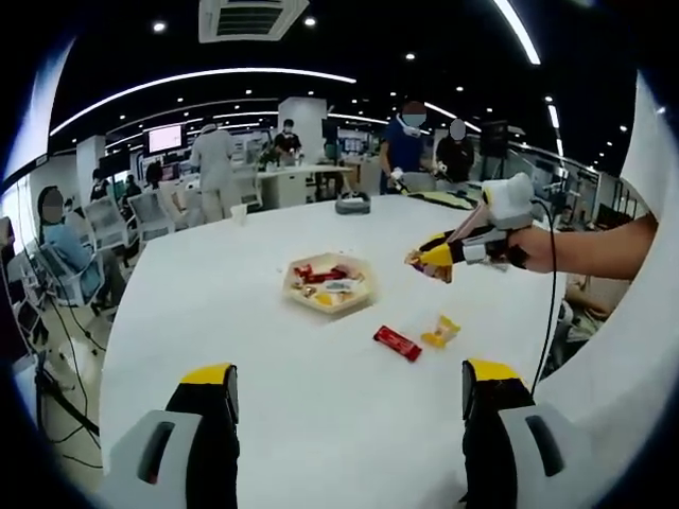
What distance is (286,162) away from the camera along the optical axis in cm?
344.8

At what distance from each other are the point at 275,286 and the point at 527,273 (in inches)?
31.07

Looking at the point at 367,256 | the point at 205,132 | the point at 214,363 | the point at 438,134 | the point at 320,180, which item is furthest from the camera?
the point at 438,134

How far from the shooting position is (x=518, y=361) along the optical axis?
29.5 centimetres

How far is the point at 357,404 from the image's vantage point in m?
0.261

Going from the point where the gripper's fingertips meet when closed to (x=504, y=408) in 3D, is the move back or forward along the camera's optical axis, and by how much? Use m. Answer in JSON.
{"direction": "back", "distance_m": 0.070}

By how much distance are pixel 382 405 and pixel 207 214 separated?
2491mm

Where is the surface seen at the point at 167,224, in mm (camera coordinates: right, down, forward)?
(-1644, -334, 1574)

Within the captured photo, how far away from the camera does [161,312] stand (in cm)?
37.9

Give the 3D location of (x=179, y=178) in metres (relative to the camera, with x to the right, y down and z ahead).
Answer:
(-2.030, -1.002, 2.070)

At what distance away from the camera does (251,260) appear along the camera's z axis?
610 millimetres

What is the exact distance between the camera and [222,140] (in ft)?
5.685

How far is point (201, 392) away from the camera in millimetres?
65

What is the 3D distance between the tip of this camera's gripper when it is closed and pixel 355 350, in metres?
0.247

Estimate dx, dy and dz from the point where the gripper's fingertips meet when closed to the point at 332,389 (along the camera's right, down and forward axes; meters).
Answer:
(-0.016, 0.133, 0.157)

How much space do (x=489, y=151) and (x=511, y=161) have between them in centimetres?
440.3

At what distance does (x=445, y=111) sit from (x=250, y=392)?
20.642 ft

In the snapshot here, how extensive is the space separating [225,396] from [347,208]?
0.983m

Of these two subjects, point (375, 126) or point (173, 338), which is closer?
point (173, 338)

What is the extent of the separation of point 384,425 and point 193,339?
0.355 m

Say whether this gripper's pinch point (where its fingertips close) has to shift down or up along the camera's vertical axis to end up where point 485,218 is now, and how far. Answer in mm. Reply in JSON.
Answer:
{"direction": "up", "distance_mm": 111}

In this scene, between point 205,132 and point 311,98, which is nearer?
point 205,132

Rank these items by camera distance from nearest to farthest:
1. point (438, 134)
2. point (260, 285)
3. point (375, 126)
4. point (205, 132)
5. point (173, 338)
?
1. point (173, 338)
2. point (260, 285)
3. point (205, 132)
4. point (438, 134)
5. point (375, 126)

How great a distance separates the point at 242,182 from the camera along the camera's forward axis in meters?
2.094

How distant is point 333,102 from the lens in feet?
16.523

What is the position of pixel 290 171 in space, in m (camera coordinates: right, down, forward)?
(-0.730, -1.178, 2.745)

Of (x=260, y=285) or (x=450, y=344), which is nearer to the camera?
(x=450, y=344)
